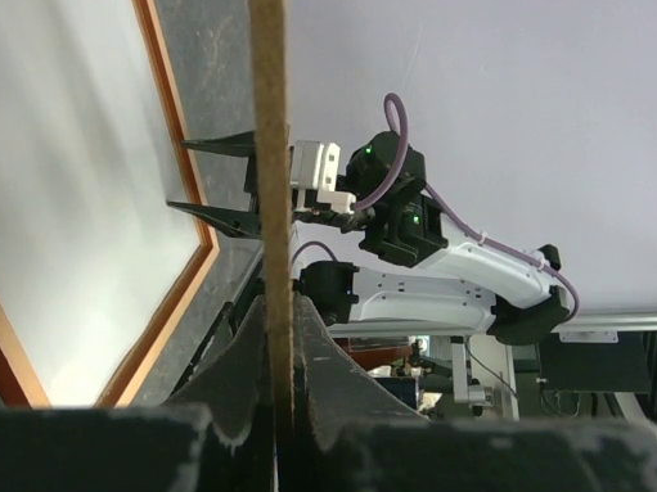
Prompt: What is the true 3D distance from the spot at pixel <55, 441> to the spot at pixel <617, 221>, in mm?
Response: 1096 mm

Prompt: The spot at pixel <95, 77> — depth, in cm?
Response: 45.3 cm

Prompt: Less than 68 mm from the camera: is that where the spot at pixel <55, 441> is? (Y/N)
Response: Y

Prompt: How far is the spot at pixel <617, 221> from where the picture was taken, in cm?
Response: 99.7 cm

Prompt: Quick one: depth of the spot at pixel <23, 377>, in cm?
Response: 33.4 cm

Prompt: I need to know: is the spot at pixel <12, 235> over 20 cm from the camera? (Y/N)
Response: Y

